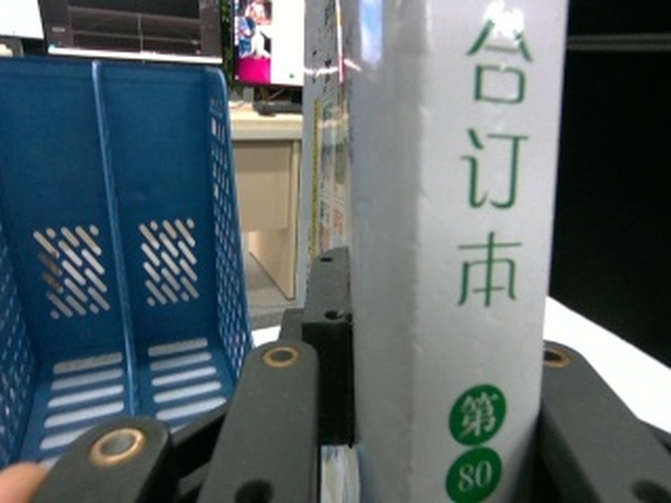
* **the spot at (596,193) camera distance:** 121 cm
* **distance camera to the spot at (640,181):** 109 cm
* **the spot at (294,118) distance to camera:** 171 cm
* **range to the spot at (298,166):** 173 cm
